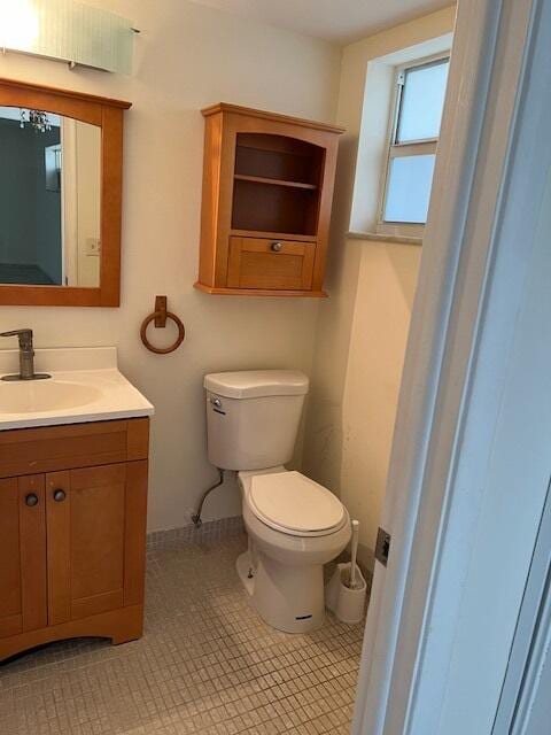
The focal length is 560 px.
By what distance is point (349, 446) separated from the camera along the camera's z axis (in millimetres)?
2418

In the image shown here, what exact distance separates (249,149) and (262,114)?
21cm

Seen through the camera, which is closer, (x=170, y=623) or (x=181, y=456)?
(x=170, y=623)

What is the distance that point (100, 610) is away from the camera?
1.84 meters

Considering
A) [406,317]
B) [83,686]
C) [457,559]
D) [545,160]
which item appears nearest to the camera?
[545,160]

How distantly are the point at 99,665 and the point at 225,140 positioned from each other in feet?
6.05

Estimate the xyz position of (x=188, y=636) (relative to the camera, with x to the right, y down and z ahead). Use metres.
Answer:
(-0.31, 0.96, 1.98)

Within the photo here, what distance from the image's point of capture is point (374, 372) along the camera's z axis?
89.0 inches

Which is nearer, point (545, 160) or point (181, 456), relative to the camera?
point (545, 160)

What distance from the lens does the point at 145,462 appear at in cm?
179

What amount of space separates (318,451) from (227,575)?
69cm

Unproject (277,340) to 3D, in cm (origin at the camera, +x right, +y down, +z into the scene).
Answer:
(1, -12, 253)

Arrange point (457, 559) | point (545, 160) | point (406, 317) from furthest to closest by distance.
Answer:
point (406, 317) → point (457, 559) → point (545, 160)

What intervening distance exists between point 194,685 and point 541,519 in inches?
55.2

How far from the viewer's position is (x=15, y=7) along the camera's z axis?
1689 mm

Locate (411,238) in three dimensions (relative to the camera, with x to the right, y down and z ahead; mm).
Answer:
(502, -476, 2049)

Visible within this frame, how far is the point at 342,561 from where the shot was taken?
2479 millimetres

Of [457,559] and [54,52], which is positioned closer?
[457,559]

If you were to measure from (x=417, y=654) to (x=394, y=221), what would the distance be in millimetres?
1847

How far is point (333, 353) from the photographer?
8.20 feet

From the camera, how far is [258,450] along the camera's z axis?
2307mm

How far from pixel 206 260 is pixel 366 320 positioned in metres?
0.70

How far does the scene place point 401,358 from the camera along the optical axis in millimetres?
2117
